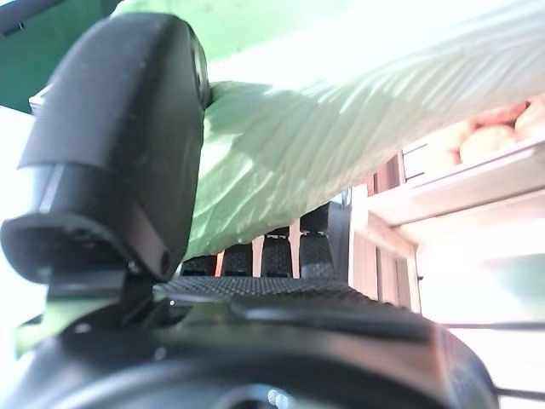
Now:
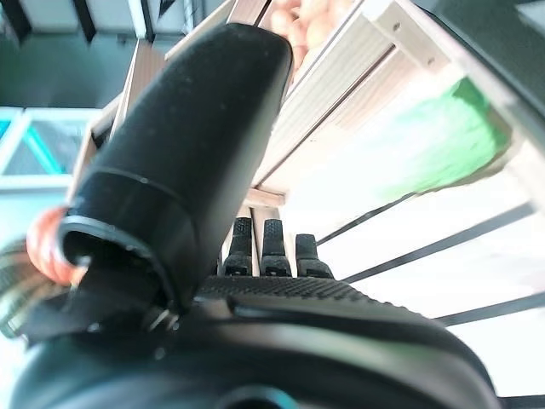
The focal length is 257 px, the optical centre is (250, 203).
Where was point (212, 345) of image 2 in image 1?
on the gripper
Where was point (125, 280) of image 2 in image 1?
on the gripper
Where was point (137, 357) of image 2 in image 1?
on the gripper
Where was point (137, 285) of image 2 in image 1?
on the gripper
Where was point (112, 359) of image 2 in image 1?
on the gripper
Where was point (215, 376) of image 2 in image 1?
on the gripper
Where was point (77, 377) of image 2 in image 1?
on the gripper
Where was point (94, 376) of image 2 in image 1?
on the gripper
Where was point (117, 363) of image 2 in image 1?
on the gripper
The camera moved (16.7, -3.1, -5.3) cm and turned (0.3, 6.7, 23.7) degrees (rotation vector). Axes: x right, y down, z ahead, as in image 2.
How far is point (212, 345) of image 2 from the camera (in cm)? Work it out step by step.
Match in image 1: it moves with the camera, so can't triangulate
Estimated depth ≈ 4.6 cm
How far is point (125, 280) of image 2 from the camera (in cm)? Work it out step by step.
Match in image 1: it moves with the camera, so can't triangulate
Estimated depth ≈ 5.0 cm
